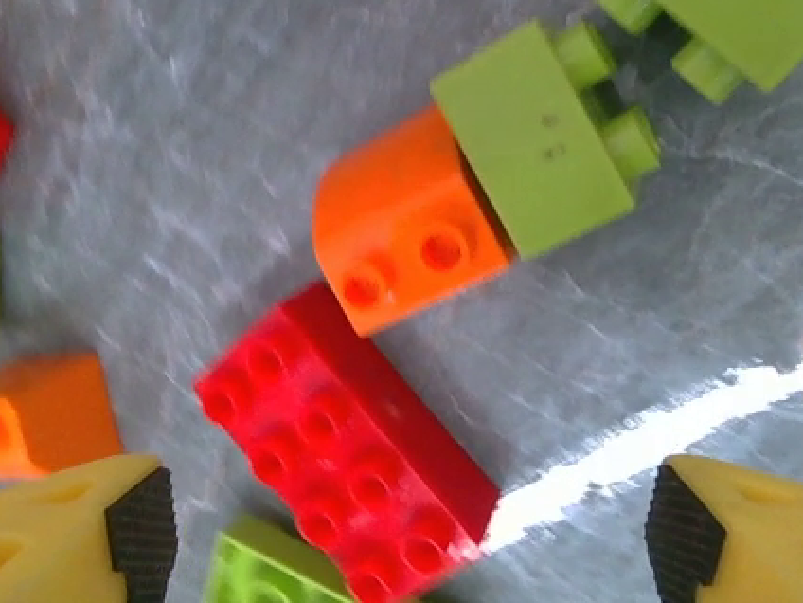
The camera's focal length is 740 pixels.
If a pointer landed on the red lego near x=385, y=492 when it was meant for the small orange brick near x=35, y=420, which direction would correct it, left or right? Left
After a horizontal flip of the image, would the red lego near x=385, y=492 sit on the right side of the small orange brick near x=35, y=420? No
